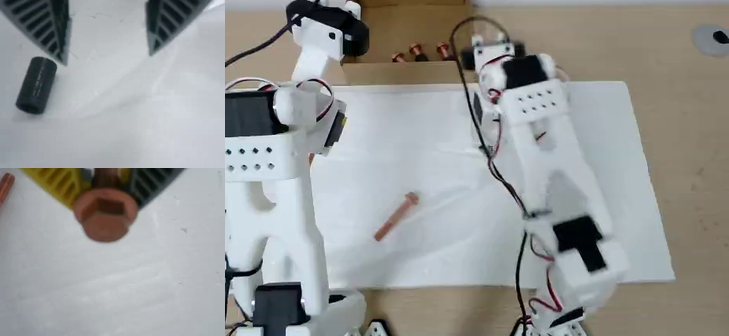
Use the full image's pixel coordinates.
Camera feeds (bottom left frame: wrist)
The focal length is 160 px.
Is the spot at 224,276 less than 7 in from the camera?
Nope.
